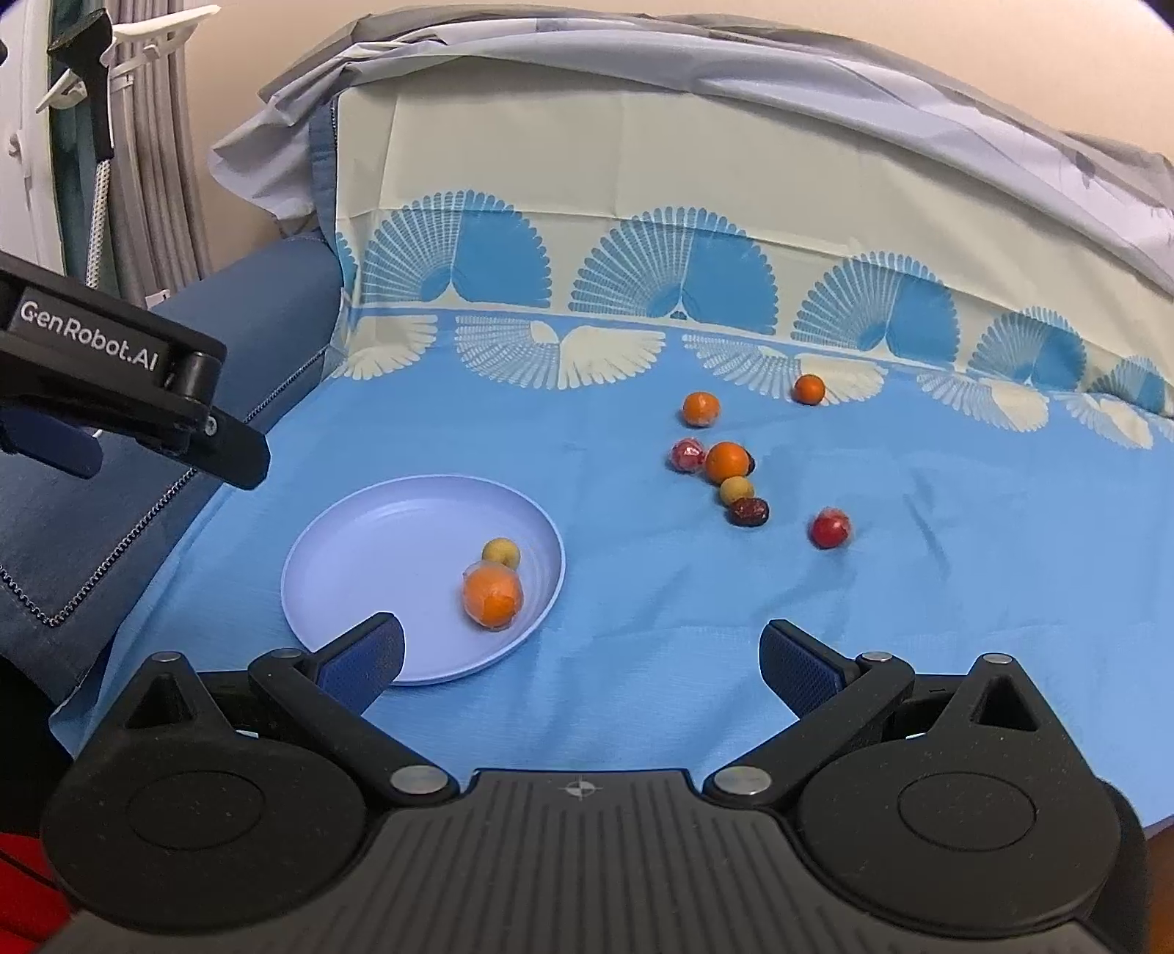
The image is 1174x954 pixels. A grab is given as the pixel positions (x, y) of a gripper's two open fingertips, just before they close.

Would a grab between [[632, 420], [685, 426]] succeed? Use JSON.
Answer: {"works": false, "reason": "misses"}

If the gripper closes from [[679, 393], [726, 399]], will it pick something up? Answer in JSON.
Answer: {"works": false, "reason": "misses"}

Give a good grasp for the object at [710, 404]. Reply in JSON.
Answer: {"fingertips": [[677, 410], [722, 420]]}

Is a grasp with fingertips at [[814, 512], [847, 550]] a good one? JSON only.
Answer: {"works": true}

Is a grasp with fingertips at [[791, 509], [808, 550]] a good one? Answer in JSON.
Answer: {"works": false, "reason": "misses"}

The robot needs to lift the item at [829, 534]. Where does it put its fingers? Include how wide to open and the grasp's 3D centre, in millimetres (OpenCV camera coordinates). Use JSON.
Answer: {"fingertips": [[802, 520], [859, 542]], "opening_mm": 51, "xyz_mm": [196, 31, 404]}

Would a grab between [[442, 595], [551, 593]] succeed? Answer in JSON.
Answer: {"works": true}

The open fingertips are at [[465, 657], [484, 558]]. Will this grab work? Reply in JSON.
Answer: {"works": false, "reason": "blocked"}

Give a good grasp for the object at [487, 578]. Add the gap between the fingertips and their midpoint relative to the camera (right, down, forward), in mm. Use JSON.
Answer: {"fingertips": [[451, 612], [537, 597]], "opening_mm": 57, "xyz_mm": [-57, 73, 346]}

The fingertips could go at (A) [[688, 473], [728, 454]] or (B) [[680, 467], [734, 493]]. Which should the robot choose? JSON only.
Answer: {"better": "A", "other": "slips"}

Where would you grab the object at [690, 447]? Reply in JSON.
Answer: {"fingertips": [[665, 451], [756, 484]]}

